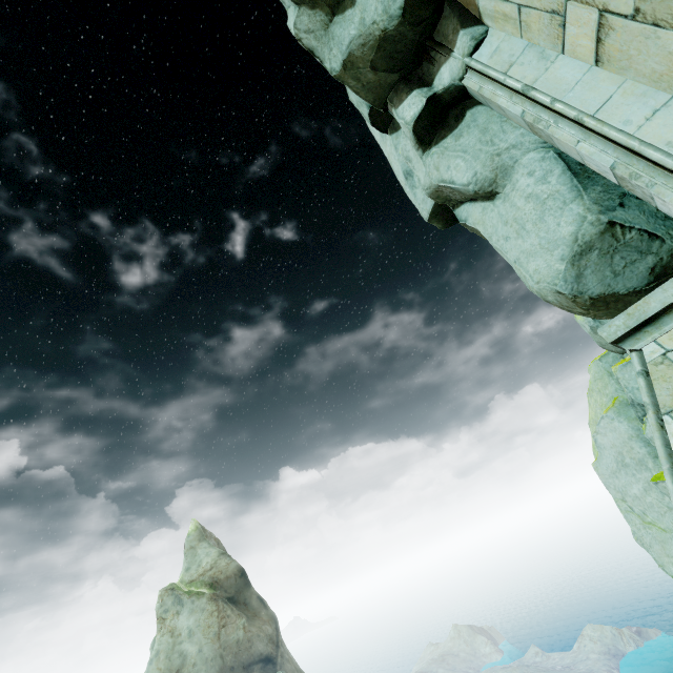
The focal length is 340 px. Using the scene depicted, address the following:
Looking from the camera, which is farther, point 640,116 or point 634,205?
point 634,205

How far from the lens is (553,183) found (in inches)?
186

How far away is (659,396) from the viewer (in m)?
2.90

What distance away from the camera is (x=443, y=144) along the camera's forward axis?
19.6 feet

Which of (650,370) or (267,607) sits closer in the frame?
(650,370)

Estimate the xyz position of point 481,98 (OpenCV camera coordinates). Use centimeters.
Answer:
(219, -360, 509)

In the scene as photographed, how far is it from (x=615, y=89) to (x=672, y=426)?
331 centimetres

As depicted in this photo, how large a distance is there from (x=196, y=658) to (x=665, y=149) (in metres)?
44.7

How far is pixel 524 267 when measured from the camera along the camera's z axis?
209 inches

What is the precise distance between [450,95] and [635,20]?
2.95 m

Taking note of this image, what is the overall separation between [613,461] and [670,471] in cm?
878

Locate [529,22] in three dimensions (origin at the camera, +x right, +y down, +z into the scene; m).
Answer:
(2.30, -3.74, 4.01)

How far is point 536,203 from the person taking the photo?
497cm

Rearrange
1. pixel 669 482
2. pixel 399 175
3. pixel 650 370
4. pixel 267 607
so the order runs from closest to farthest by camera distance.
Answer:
pixel 669 482, pixel 650 370, pixel 399 175, pixel 267 607

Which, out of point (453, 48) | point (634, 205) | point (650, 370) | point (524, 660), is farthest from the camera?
point (524, 660)

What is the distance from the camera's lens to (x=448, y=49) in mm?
5148

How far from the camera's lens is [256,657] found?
105ft

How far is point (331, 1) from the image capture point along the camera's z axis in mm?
5672

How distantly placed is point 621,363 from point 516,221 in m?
6.21

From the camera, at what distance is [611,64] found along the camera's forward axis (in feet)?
11.2

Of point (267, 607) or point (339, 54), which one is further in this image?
point (267, 607)

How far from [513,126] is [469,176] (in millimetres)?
868

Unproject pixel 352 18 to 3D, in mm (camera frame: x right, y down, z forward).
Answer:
(269, -5251, 5555)
